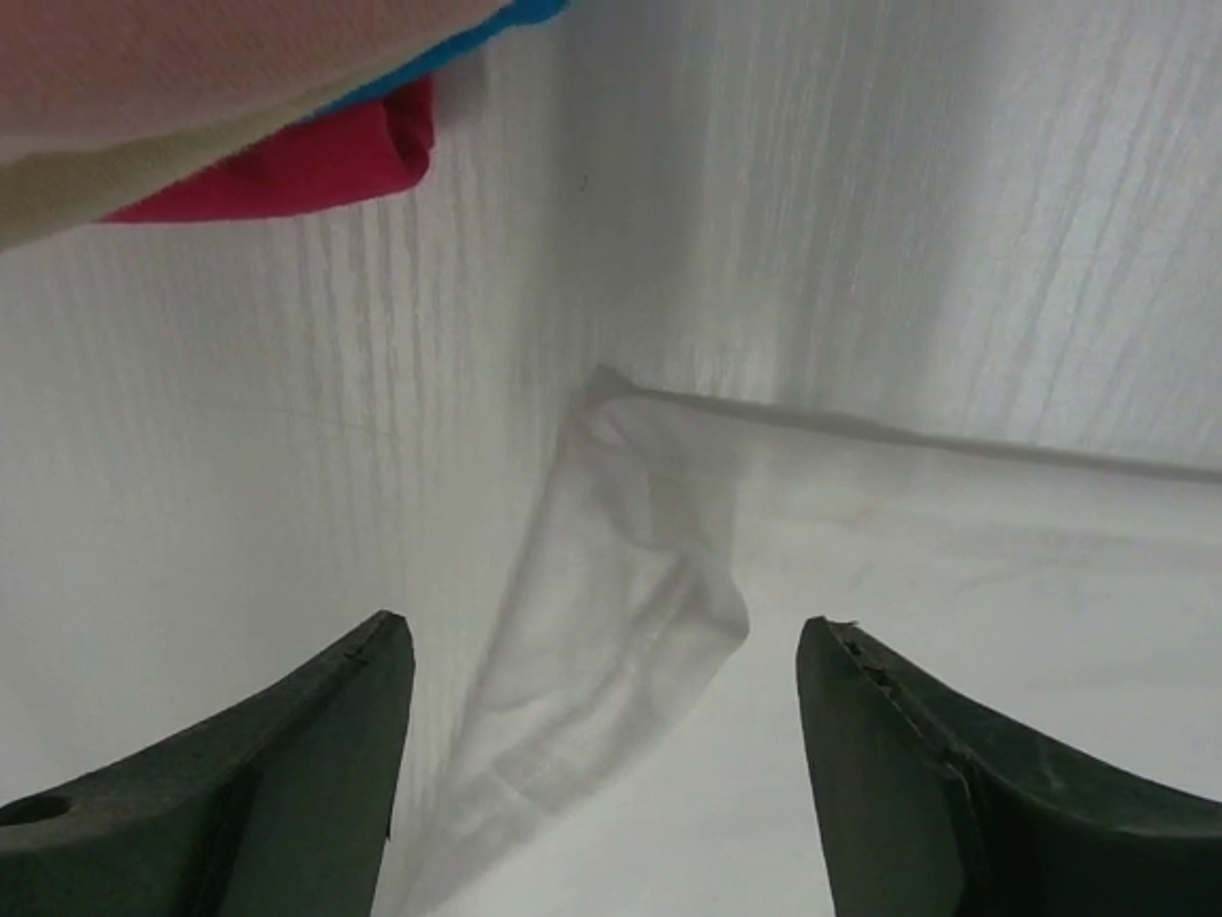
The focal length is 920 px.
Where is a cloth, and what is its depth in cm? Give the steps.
Pixel: (344, 158)
Edge pixels: (169, 221), (435, 126)
Size in pixels = √((435 − 169)² + (221 − 126)²) = 282 px
True size ≈ 4.0 cm
Depth = focal length × true size ÷ size in pixels = 920 × 4.0 ÷ 282 = 13.0 cm
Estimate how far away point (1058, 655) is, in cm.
20.1
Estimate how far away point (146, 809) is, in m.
0.068
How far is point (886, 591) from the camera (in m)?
0.193
